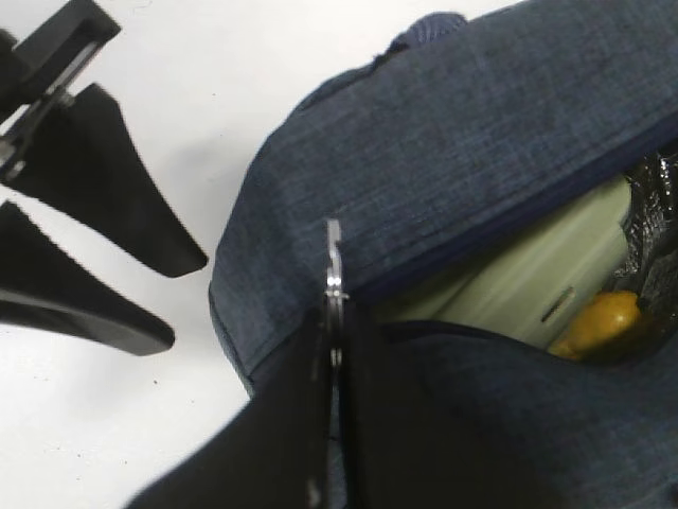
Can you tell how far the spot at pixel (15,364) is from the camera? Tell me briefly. It's roughly 26.4 cm from the lens.
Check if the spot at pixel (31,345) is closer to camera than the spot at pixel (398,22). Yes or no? yes
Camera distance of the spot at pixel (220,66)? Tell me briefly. Maybe 38.8 cm.
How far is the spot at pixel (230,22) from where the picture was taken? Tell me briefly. The spot at pixel (230,22) sits about 41.2 cm away.
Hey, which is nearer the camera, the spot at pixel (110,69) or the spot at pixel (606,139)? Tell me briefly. Going with the spot at pixel (606,139).
